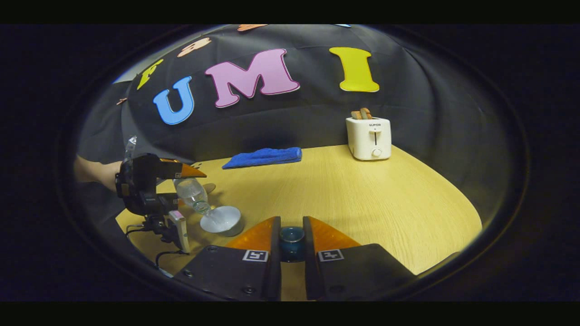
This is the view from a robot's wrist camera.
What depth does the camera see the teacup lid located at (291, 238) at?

It's 10.5 cm away.

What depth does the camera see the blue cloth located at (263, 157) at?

It's 65.2 cm away.

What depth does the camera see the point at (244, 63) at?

It's 45.2 cm away.

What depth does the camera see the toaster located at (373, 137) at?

It's 42.5 cm away.

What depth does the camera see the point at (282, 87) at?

It's 52.7 cm away.

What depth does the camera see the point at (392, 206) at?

It's 25.2 cm away.

